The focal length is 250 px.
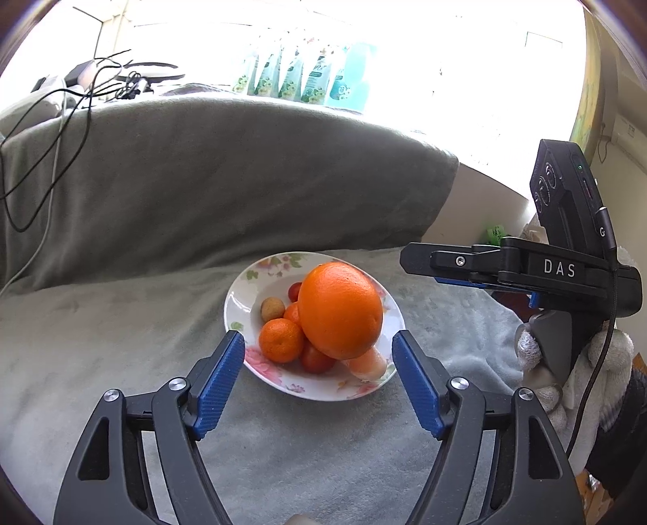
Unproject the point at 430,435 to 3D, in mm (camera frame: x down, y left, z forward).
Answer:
(155, -104, 175)

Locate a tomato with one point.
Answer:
[315,359]

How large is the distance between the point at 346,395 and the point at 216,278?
7.42 inches

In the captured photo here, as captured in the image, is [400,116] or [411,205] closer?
[411,205]

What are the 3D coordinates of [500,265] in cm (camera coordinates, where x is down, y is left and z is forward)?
(-0.2, -8.5, 9.3)

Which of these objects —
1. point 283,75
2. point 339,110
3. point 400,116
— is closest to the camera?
point 339,110

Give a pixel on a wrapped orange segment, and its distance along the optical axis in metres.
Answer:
(366, 364), 0.186 metres

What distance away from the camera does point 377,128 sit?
0.955ft

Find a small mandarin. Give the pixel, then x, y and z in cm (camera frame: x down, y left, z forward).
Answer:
(280, 339), at (5.5, 2.9, 18.5)

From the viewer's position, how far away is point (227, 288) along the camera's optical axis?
258mm

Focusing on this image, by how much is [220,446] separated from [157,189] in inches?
9.90

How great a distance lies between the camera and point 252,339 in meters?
0.20

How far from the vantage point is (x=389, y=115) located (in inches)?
42.95

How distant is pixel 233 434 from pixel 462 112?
1.86 meters

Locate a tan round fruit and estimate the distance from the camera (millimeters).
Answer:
[272,308], 229 millimeters

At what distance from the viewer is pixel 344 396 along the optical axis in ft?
0.57

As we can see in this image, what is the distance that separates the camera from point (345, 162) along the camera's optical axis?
30.2cm

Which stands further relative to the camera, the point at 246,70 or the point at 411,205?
the point at 246,70

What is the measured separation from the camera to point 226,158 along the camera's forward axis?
0.23 m

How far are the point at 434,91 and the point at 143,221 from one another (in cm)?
152.7

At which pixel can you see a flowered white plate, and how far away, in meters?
[239,301], 0.225 meters

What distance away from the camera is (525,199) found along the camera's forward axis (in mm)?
658

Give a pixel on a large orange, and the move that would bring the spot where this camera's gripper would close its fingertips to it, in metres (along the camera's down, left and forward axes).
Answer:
[339, 310], offset (-0.007, -0.014, 0.036)
